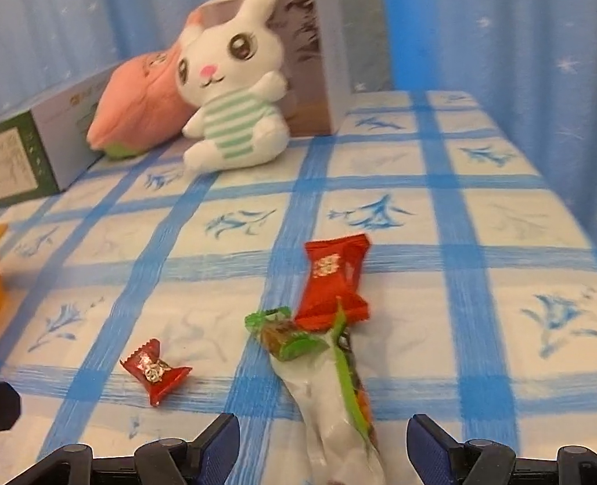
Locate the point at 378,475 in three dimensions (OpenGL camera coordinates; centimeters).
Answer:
(3.2, -9.3, -15.4)

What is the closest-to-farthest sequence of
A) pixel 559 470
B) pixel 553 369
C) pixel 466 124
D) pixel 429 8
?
1. pixel 559 470
2. pixel 553 369
3. pixel 466 124
4. pixel 429 8

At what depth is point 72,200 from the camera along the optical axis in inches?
19.79

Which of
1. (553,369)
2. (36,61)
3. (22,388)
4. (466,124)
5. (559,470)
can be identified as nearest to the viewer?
(559,470)

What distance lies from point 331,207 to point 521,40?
1.426ft

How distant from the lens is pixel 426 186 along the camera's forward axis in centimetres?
36.9

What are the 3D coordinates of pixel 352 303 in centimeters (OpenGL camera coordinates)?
(3.0, -3.4, -24.3)

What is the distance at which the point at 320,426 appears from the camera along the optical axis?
0.594ft

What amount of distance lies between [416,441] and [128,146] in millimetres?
542

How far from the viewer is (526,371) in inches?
7.98

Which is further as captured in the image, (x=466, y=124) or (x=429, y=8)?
(x=429, y=8)

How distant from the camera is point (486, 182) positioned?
36.2 cm

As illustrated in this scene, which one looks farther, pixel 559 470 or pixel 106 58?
pixel 106 58

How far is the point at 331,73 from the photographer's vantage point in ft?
1.61

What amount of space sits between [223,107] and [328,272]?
24.3cm

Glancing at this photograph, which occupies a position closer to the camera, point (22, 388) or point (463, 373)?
point (463, 373)

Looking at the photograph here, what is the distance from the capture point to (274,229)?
0.35m

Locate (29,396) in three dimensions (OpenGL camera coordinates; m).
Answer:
(-0.190, -0.098, -0.248)

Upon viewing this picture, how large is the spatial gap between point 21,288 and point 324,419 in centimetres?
33.4

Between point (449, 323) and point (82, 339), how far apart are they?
0.25 meters

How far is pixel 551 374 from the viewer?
0.20 m

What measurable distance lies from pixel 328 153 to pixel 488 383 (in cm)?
31.2

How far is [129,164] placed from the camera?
1.835ft
